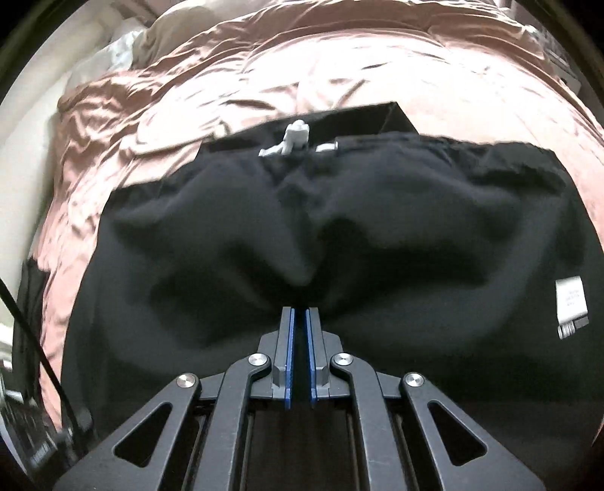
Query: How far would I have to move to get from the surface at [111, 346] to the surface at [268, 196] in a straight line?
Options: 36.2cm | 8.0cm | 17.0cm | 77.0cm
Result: 17.0cm
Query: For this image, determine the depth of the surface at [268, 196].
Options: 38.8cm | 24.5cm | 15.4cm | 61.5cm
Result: 15.4cm
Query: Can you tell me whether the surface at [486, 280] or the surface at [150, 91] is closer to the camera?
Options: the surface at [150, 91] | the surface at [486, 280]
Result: the surface at [486, 280]
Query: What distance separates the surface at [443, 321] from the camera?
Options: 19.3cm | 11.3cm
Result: 11.3cm
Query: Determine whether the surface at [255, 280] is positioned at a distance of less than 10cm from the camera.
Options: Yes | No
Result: No
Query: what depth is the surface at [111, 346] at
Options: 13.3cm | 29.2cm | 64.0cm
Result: 13.3cm
